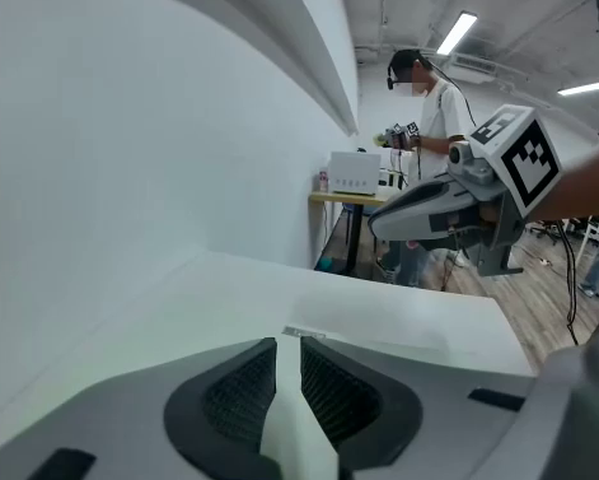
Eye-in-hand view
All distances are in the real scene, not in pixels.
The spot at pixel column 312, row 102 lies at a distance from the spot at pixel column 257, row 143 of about 833mm.
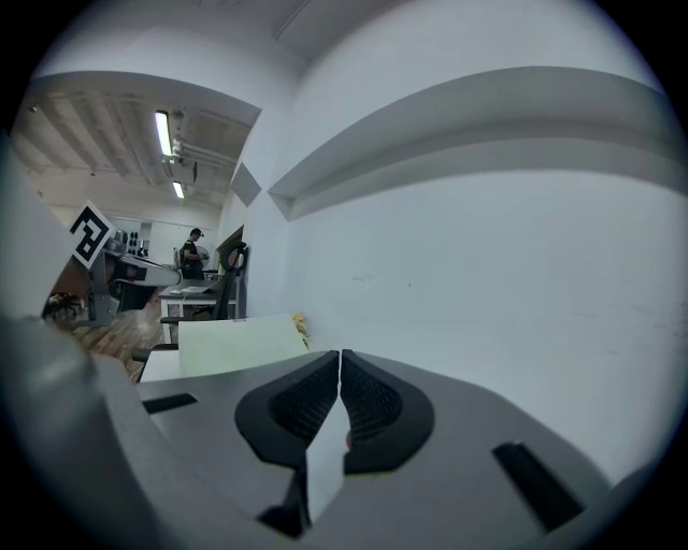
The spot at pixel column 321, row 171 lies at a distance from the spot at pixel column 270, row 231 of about 451mm.
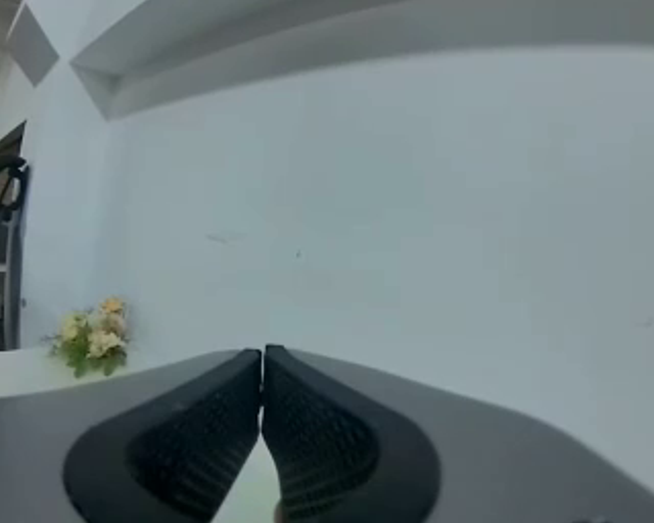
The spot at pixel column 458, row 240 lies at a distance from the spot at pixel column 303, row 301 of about 222mm.
